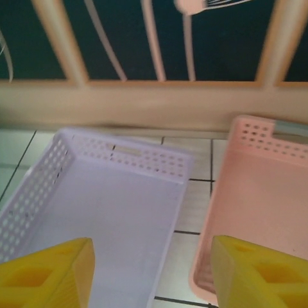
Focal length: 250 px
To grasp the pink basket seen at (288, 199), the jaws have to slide right.
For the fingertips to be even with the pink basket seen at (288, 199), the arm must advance 11 in.
